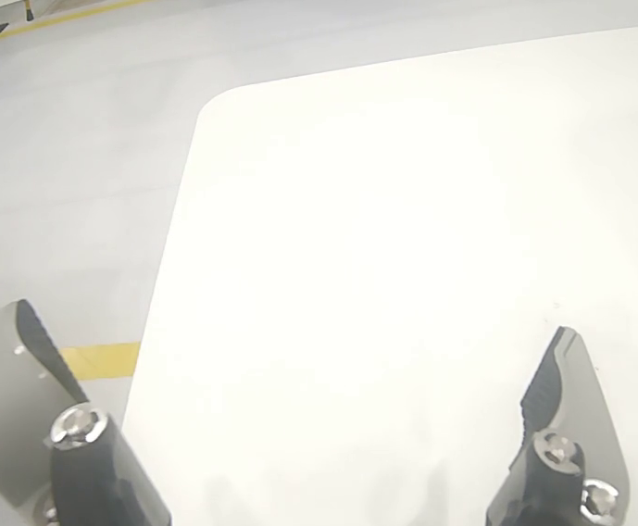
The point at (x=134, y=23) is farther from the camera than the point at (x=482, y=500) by 2.45 m.
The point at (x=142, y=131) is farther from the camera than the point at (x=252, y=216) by 1.48 m.
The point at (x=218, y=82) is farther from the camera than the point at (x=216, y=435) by 1.75 m.
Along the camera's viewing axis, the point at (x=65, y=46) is 2.68 m out.
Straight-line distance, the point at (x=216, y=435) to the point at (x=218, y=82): 2.00 m.
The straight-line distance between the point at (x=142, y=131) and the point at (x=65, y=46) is 1.31 m.
